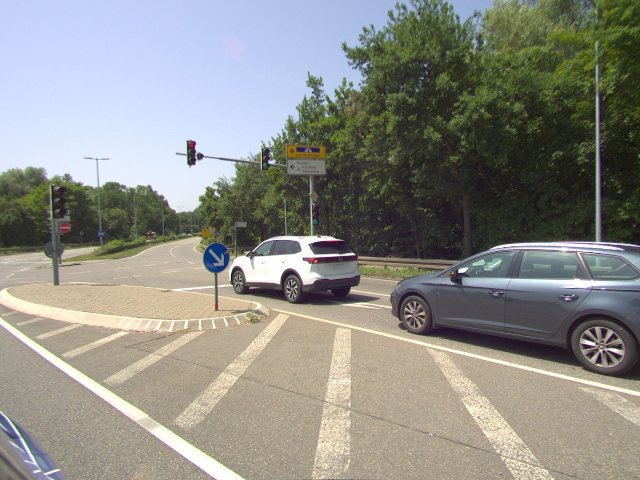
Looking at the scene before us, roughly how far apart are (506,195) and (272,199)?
20991 mm

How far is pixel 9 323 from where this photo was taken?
810 cm

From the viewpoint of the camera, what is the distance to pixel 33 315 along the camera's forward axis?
8.96 meters

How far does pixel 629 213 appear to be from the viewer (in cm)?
1291

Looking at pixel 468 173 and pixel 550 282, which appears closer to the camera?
pixel 550 282

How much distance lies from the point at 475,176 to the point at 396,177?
204 inches

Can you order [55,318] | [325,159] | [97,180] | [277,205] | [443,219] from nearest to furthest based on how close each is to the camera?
[55,318] → [443,219] → [325,159] → [277,205] → [97,180]

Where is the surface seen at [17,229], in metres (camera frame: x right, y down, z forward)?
(-48.17, -1.60, 65.72)

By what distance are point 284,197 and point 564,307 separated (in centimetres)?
2798

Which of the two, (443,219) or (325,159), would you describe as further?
(325,159)

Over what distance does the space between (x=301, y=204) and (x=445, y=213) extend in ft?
30.6

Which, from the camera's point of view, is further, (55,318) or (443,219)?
(443,219)

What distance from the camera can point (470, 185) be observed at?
17.6m

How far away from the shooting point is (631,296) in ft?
13.5

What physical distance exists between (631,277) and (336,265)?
631cm

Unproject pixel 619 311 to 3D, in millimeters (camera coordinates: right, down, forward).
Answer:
(3187, 734, 4125)

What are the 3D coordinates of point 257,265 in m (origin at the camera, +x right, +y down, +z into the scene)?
(-1.71, 0.70, 11.08)

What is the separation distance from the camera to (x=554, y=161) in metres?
14.8

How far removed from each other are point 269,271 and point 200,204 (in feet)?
179

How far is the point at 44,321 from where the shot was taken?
8.25m

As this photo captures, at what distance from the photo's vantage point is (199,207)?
2424 inches

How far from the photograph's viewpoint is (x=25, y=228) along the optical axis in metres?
67.6

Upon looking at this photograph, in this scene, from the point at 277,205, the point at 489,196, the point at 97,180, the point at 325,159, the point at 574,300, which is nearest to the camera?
the point at 574,300
